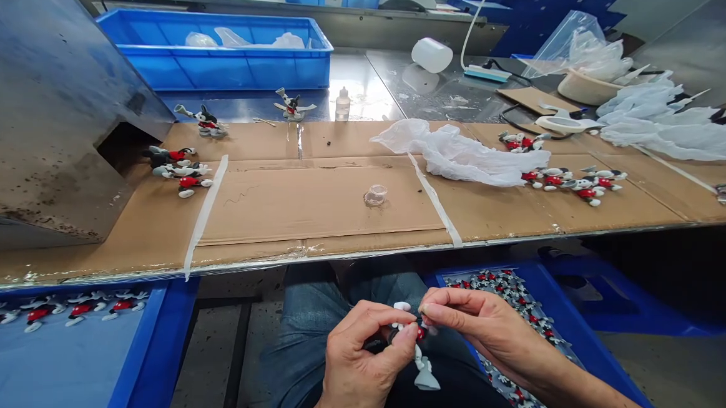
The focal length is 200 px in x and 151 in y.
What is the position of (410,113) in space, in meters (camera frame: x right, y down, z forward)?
(0.128, -0.331, 0.560)

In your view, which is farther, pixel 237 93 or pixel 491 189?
pixel 237 93

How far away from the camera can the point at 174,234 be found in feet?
0.829

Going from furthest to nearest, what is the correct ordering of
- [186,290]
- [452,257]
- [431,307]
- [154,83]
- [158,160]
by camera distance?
[452,257] → [154,83] → [186,290] → [158,160] → [431,307]

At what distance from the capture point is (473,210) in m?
0.365

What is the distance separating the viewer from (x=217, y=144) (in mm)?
377

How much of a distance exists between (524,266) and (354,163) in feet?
2.873

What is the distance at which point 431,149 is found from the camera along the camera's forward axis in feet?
1.226

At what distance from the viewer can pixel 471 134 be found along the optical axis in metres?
0.533

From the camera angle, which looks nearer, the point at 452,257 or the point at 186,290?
the point at 186,290

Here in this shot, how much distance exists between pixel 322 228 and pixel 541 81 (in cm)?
122.3

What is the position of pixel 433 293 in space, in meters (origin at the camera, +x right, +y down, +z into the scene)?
(0.073, 0.126, 0.213)

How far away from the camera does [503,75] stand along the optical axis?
2.619ft

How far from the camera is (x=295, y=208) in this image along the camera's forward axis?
1.005ft

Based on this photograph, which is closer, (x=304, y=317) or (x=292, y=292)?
(x=304, y=317)

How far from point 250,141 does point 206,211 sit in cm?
22.4

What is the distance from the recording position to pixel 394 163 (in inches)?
16.12

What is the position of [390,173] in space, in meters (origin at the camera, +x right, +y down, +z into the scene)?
(0.052, -0.079, 0.388)

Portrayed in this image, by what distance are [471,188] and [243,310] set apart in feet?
2.943

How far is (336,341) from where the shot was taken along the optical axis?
0.167m

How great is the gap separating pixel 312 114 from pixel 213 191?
0.367 meters

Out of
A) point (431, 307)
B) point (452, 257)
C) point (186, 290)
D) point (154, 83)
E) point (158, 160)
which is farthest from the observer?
point (452, 257)

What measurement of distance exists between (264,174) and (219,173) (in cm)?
8.0
